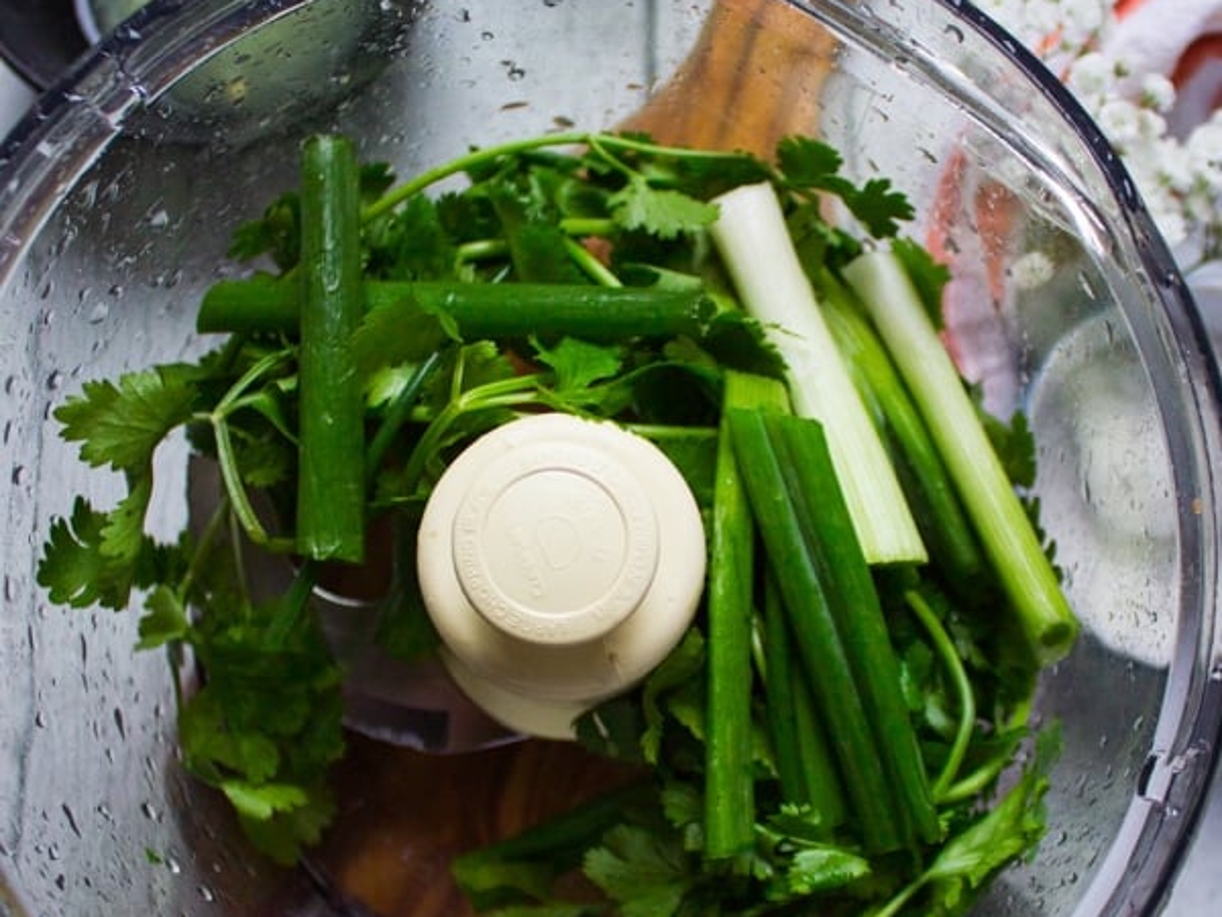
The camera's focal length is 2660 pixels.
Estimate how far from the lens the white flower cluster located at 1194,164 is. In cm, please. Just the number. 65.9
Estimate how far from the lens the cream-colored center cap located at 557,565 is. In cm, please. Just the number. 55.7
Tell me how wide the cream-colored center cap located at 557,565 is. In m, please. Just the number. 0.061
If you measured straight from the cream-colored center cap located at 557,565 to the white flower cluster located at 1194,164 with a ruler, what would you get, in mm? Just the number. 205
